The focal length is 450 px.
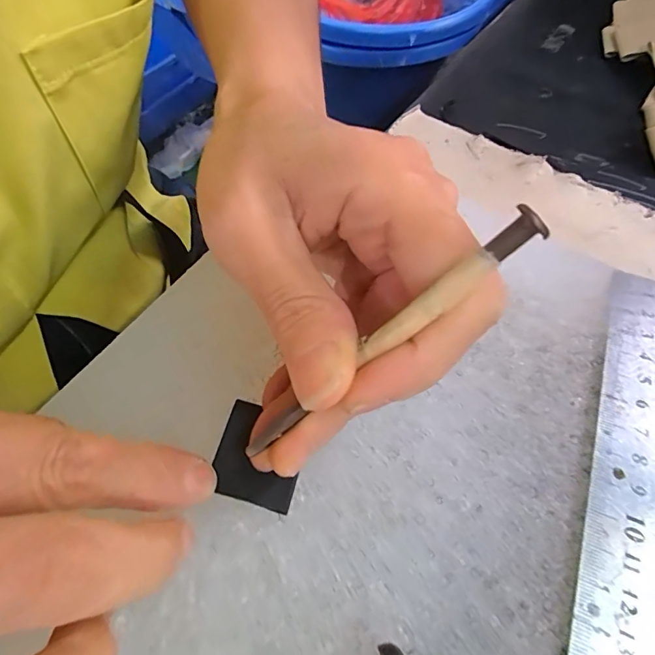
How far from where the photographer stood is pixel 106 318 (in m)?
0.262

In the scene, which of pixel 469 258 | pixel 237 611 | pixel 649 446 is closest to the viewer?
pixel 469 258

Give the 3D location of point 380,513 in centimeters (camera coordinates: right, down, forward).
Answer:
(1.6, 5.6, 13.6)

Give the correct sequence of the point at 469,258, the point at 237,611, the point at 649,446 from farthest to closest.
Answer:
the point at 649,446 → the point at 237,611 → the point at 469,258

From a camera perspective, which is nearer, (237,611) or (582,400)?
(237,611)

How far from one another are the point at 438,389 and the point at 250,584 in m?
0.084

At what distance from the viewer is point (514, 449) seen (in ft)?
0.479

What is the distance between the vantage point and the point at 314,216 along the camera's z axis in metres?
0.117

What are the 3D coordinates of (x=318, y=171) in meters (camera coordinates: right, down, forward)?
(-0.002, -0.039, 0.113)

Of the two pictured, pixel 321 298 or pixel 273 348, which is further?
pixel 273 348

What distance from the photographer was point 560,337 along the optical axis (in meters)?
0.168

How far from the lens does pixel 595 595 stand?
0.123m

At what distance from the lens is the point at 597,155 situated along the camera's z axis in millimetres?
284

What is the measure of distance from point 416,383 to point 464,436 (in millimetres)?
59

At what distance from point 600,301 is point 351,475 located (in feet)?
0.388

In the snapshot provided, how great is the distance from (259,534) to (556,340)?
0.404 ft

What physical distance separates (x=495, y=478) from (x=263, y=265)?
97 millimetres

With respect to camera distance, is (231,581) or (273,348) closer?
(231,581)

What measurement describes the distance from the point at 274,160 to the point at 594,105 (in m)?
0.306

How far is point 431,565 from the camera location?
0.423ft

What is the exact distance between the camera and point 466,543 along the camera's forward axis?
0.132 metres

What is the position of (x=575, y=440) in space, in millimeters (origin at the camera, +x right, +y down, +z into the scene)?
(81, 37, 148)

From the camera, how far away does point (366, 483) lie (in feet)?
0.461
